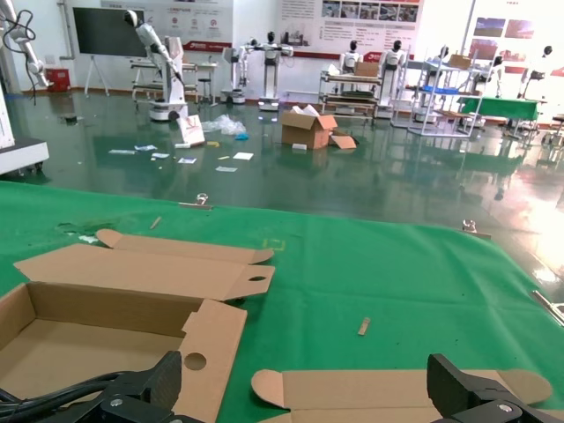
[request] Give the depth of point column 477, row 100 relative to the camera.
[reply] 4.63 metres.
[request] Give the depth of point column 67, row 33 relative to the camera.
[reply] 5.29 metres.
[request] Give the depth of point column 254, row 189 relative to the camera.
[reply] 2.89 metres.
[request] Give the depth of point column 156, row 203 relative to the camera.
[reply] 0.76 metres.
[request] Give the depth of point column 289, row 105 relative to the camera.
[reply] 5.69 metres.
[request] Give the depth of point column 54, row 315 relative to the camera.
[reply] 0.42 metres.
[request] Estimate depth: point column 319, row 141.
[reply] 4.07 metres.
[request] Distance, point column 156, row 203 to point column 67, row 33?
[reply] 6.14 metres.
